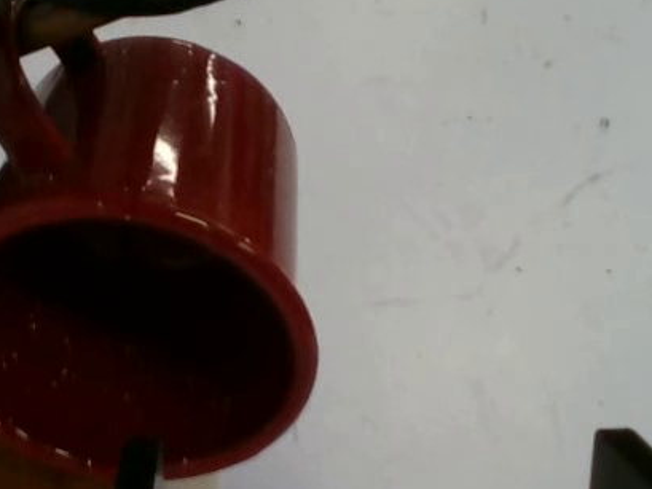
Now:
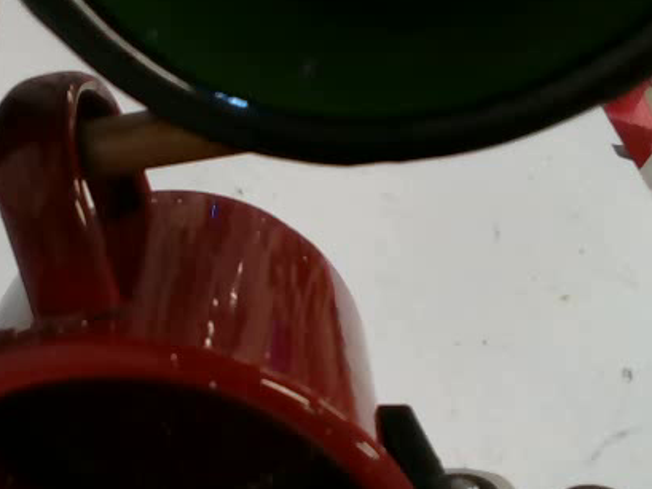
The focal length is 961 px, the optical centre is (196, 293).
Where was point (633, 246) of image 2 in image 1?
[619, 3]
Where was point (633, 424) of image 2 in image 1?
[607, 167]
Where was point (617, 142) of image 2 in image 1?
out of view
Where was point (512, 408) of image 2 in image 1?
[494, 172]
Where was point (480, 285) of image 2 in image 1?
[467, 68]
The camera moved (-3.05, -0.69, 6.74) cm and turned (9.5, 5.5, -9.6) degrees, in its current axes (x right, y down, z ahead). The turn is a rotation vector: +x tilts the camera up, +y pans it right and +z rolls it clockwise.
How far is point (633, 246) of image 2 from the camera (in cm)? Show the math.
In image 1: (619, 3)
Lens distortion: small
With the camera's turn undone = (619, 3) rotated by (-9.5, -5.5, 9.6) degrees = (529, 238)
Parallax in x = 529 - 633 = -104 px
Pixels from centre = 529 - 196 = 333 px
Depth = (focal length * move right - pixels from centre * move ahead) / parallax = (961 * (-3.05) - 333 * 6.74) / (-104) = (-2931.05 - 2244.42) / (-104) = -5175.47 / (-104) = 49.8 cm
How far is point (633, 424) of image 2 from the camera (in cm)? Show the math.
In image 1: (607, 167)
Lens distortion: small
With the camera's turn undone = (607, 167) rotated by (-9.5, -5.5, 9.6) degrees = (503, 388)
Parallax in x = 503 - 633 = -130 px
Pixels from centre = 503 - 196 = 307 px
Depth = (focal length * move right - pixels from centre * move ahead) / parallax = (961 * (-3.05) - 307 * 6.74) / (-130) = (-2931.05 - 2069.18) / (-130) = -5000.23 / (-130) = 38.5 cm
